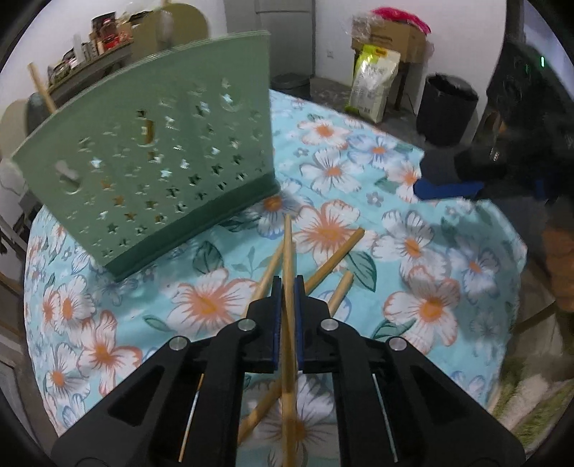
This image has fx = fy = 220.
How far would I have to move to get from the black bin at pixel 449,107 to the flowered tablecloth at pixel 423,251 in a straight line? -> 129.5 cm
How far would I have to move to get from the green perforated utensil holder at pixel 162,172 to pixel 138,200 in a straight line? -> 2.6 cm
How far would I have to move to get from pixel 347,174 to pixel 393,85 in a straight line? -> 164.8 cm
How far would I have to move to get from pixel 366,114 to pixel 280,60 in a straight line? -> 96.4 cm
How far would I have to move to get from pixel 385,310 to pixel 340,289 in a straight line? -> 3.5 cm
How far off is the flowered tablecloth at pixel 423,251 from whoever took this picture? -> 15.7 cm
